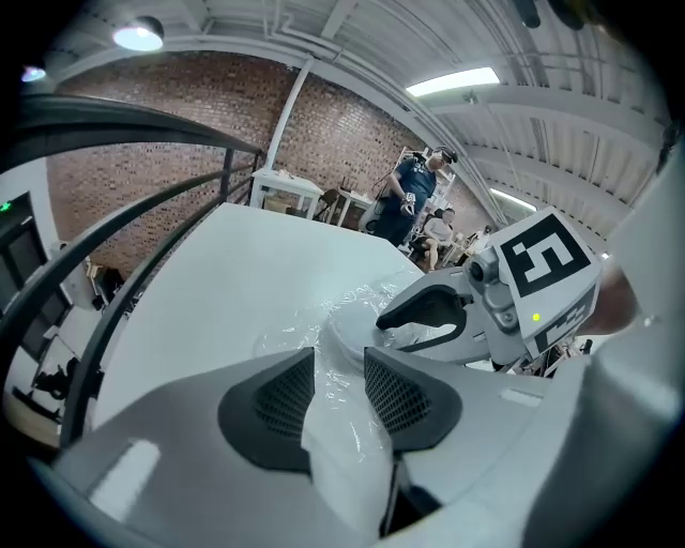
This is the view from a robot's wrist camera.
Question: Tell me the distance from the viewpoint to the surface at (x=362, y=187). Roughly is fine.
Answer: 275 cm

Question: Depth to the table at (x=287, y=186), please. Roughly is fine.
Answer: 117 cm

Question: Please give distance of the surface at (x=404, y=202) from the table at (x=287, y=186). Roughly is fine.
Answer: 98 cm

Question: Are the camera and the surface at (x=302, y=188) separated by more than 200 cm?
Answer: Nope

